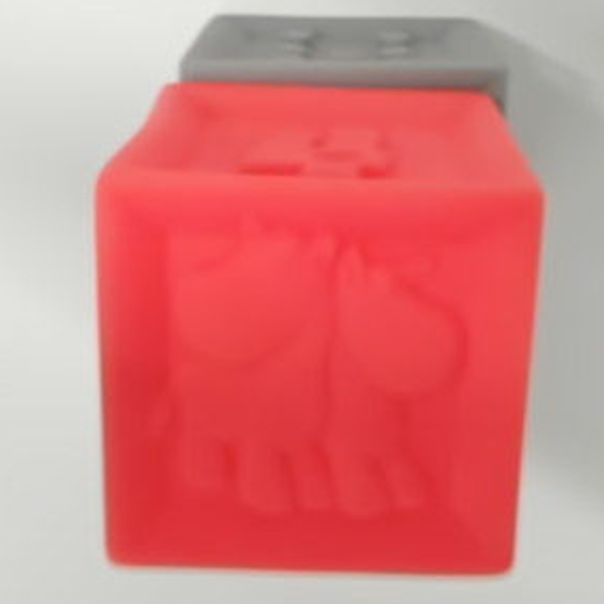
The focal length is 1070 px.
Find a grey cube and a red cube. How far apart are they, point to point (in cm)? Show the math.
Grey cube: pixel (272, 39), depth ≈ 20.4 cm
Red cube: pixel (321, 255), depth ≈ 13.2 cm
Difference in the image plane ≈ 3.9 cm
Depth difference = 20.4 - 13.2 = 7.2 cm
Straight-line distance = √(difference in the image plane² + depth difference²) = √(3.9² + 7.2²) = 8.2 cm
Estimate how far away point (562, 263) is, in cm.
24.2
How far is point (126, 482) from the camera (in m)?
0.14
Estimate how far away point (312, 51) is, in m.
0.20
